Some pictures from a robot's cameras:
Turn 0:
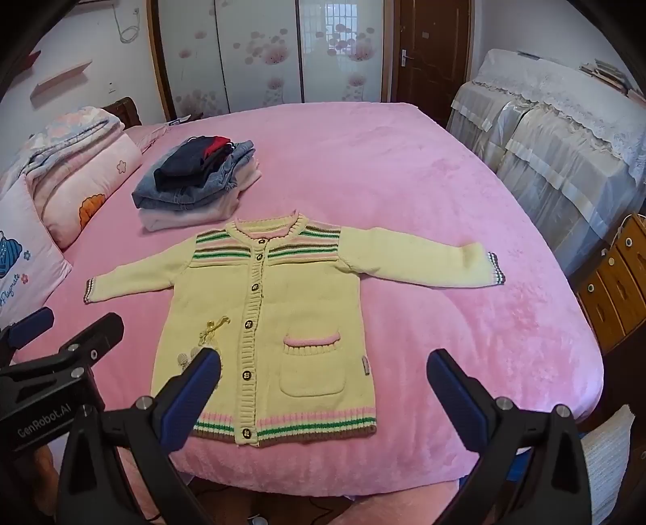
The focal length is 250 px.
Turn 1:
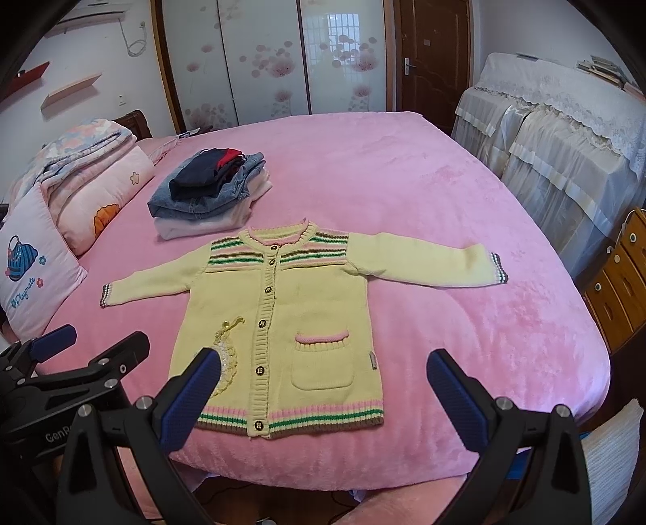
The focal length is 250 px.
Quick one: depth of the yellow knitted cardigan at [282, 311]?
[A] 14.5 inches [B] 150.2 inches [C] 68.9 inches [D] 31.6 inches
[A]
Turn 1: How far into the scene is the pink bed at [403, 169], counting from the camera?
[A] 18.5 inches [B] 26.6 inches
[B]
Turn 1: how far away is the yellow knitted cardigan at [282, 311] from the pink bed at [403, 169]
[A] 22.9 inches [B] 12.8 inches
[A]
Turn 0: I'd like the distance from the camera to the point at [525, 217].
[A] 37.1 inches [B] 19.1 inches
[B]
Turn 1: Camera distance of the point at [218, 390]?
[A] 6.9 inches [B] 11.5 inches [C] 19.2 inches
[B]
